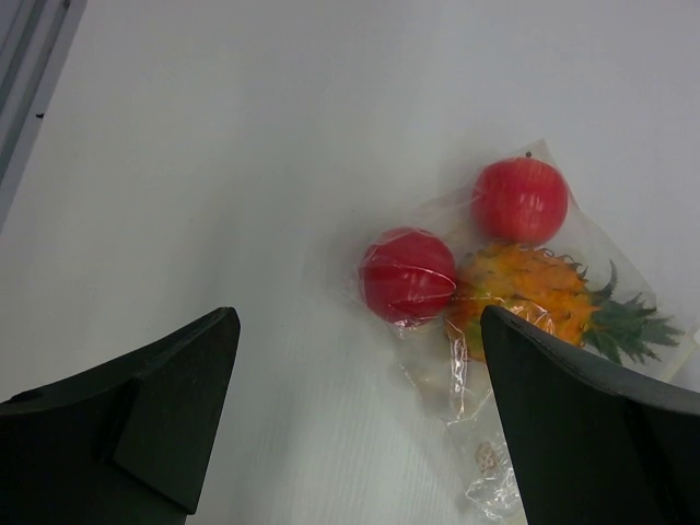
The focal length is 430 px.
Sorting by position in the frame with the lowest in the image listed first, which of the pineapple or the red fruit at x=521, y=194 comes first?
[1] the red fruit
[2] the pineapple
2

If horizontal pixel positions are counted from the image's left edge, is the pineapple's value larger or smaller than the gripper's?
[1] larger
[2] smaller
1

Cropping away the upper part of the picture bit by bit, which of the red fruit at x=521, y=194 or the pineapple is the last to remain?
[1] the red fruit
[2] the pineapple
2

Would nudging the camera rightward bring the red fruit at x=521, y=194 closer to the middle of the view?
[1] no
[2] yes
2

